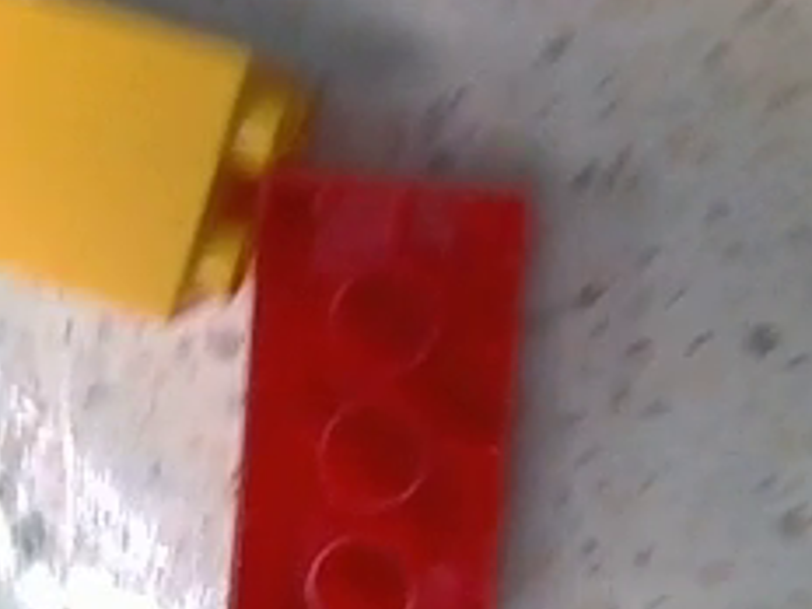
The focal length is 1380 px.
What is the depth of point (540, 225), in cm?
17.9
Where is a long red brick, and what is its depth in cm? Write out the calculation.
Position in the image: (379, 439)
Edges: (242, 437), (507, 460)
Span in the image = sqrt((507 - 242)**2 + (460 - 437)**2) = 266 px
True span ~ 3.1 cm
Distance from the camera = focal length * true span / span in the image = 1380 * 3.1 / 266 = 16.1 cm
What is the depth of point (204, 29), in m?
0.182
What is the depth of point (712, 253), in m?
0.177
